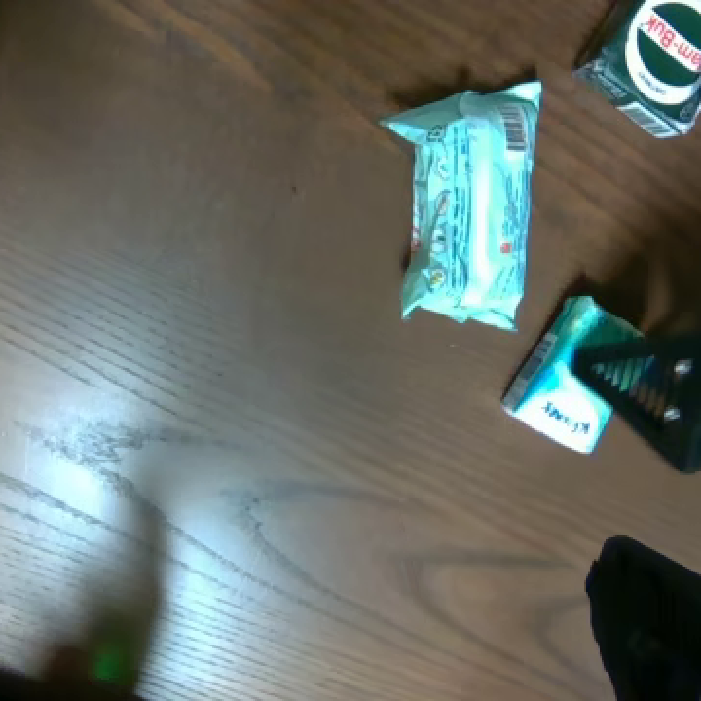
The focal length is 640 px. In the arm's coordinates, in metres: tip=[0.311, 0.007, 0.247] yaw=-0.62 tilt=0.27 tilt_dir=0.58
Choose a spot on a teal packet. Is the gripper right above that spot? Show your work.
Teal packet: pixel (472, 133)
Spot straight below the gripper: (231, 319)
Error right in the picture ≈ 0.114 m
Error up in the picture ≈ 0.095 m
Picture right, in the arm's axes = (cos(yaw), sin(yaw)) = (cos(-0.62), sin(-0.62)) = (0.814, -0.581)
Picture up, in the arm's axes = (-sin(yaw), cos(yaw)) = (0.581, 0.814)
Move = error right · picture right + error up · picture up = 0.114 · (0.814, -0.581) + 0.095 · (0.581, 0.814) = (0.148, 0.011) m
Goal = tip + move = (0.311, 0.007) + (0.148, 0.011) = (0.459, 0.018) m
Distance to move = √(0.148² + 0.011²) = 0.148 m
Lined up (within 0.02 m)? 0.148 ≥ 0.02, so no
